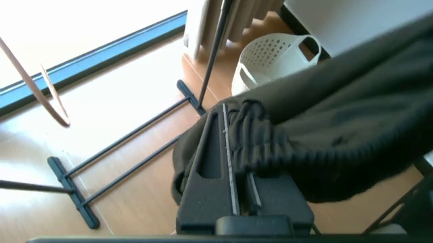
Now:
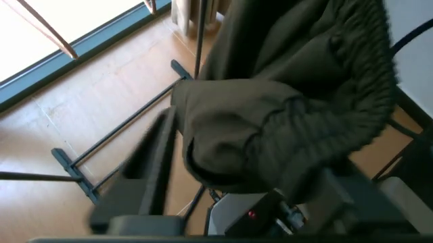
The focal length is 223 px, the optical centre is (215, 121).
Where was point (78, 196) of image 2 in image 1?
[68, 208]
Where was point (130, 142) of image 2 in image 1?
[128, 157]
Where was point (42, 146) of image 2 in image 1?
[38, 153]
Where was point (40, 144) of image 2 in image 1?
[37, 152]
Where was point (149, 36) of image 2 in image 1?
[159, 55]
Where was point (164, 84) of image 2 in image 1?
[169, 102]
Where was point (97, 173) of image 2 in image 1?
[90, 187]
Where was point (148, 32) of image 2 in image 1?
[158, 51]
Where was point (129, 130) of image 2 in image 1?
[129, 145]
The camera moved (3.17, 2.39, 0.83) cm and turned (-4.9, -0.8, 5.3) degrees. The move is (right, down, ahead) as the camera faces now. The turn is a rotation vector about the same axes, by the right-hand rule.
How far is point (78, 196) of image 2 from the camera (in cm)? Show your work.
Match in image 1: (68, 208)
Lens distortion: small
With the camera's turn undone = (68, 208) rotated by (4.9, 0.8, -5.3) degrees = (84, 198)
Shift in x = 84 − 78 = 6 px, too small to triangulate
Depth by eye ≈ 120.9 cm
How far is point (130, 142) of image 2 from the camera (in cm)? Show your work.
Match in image 1: (128, 157)
Lens distortion: small
With the camera's turn undone = (128, 157) rotated by (4.9, 0.8, -5.3) degrees = (135, 145)
Shift in x = 135 − 130 = 5 px, too small to triangulate
Depth by eye ≈ 133.3 cm
